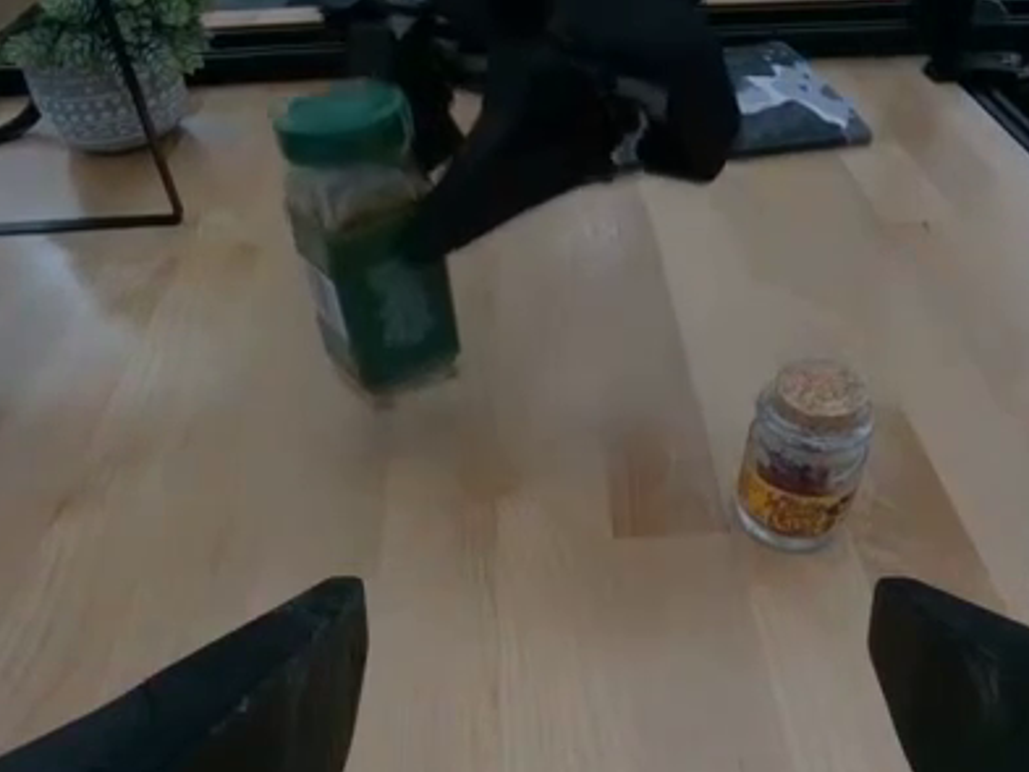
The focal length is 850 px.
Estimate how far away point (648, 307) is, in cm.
40.8
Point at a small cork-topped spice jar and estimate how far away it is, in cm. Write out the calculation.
Position in the image: (807, 456)
Opposite edges: (784, 547), (826, 360)
Span in the image = √((826 - 784)² + (547 - 360)²) = 192 px
Physical span ≈ 6.5 cm
Distance from the camera = focal length · physical span / span in the image = 850 · 6.5 / 192 = 28.8 cm
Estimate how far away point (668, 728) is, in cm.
25.0
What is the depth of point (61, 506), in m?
0.323
